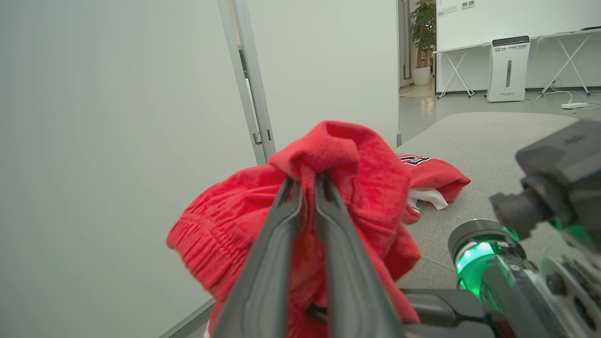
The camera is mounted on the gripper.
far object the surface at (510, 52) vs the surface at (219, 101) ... The surface at (510, 52).
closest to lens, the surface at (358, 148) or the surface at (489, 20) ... The surface at (358, 148).
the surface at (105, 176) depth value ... 45.4 cm.
